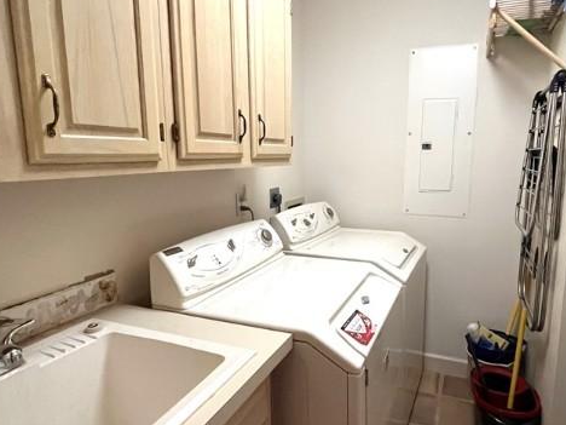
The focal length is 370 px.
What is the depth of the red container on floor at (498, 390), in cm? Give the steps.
Opposite edges: (470, 387), (539, 399)
Actual span ≈ 34.9 cm
Span in pixels = √((539 − 470)² + (399 − 387)²) = 70 px
Depth = focal length × actual span / span in pixels = 370 × 34.9 / 70 = 184.5 cm
